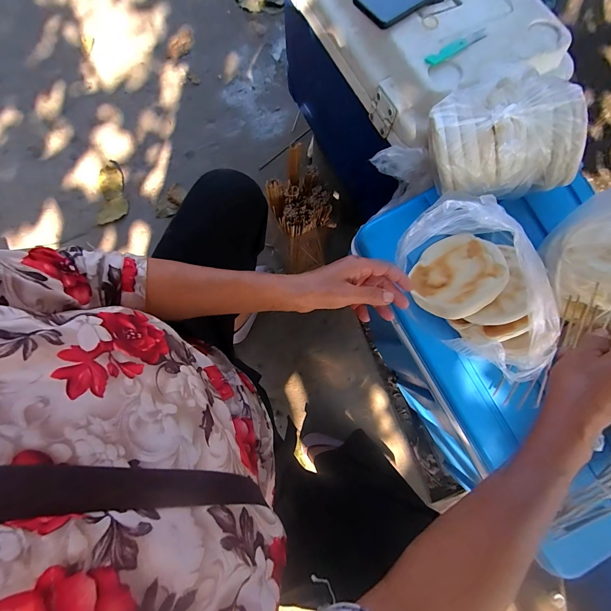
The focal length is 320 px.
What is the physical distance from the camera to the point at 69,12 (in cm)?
109.3

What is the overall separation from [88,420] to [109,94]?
1257 millimetres

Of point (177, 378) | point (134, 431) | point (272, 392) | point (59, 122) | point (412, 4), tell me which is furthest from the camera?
point (59, 122)

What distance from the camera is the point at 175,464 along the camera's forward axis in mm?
222

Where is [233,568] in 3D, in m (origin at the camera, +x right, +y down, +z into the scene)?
(-0.045, 0.164, 0.203)

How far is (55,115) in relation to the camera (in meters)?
1.01

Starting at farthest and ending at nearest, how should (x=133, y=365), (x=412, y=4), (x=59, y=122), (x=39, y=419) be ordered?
(x=59, y=122) → (x=412, y=4) → (x=133, y=365) → (x=39, y=419)

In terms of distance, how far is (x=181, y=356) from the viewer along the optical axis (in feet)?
0.93

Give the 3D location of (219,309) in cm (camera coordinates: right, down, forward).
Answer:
(-10.0, 0.5, 37.6)

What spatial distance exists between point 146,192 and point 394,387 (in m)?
0.94

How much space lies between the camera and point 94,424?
192 mm

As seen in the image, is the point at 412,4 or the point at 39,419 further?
the point at 412,4

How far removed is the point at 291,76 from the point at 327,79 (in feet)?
0.62

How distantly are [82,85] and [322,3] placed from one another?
92.8cm

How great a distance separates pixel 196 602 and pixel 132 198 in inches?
41.50

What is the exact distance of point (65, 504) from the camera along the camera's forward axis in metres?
0.15

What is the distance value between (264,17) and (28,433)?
1515 millimetres

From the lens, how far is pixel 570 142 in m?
0.38

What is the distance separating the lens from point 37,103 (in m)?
1.01

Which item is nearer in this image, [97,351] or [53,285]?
[97,351]

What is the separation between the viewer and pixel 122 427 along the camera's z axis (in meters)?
0.20

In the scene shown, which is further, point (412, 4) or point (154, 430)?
point (412, 4)

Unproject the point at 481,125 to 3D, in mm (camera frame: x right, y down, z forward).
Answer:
(208, -213, 382)
